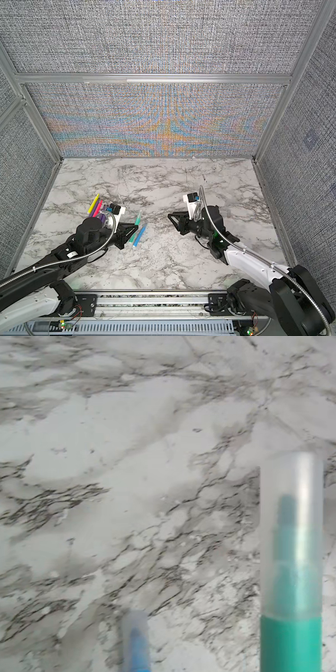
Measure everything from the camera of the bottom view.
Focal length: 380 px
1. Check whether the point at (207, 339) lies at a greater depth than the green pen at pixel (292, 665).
Yep.
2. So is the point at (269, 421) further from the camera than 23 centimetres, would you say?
Yep.
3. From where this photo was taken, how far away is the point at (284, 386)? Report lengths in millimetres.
464 millimetres.
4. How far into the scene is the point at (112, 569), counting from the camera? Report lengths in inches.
11.1 inches.
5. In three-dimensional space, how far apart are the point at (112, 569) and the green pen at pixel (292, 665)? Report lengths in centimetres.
21.4 centimetres.
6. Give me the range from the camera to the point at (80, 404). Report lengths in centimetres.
37.1 centimetres.
